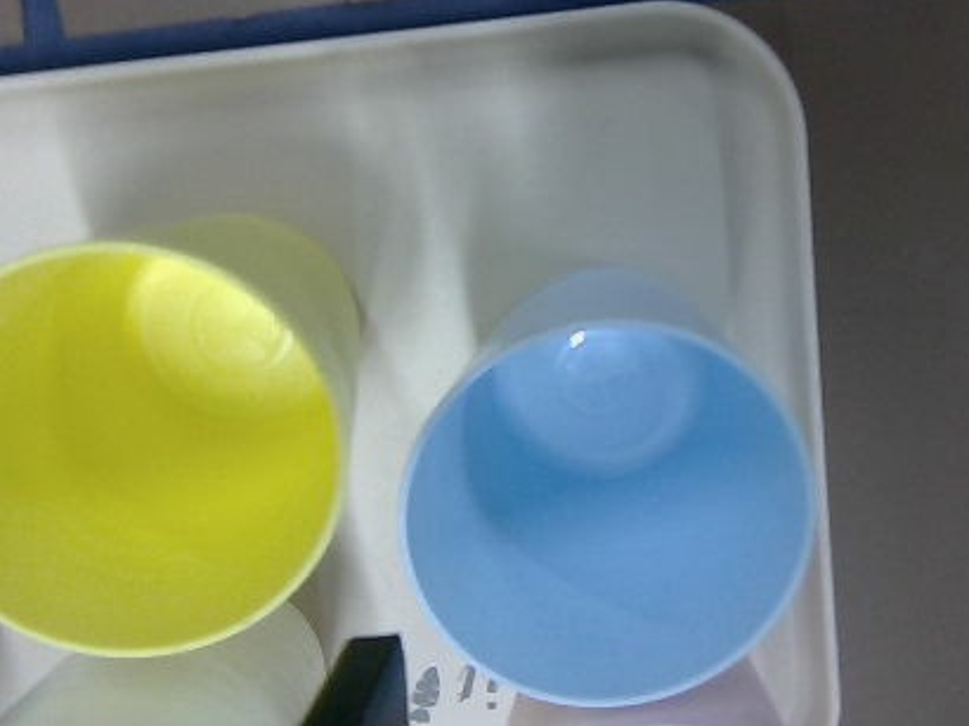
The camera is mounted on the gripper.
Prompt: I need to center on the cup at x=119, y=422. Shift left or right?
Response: left

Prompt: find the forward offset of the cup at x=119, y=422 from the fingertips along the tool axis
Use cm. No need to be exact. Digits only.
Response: 8

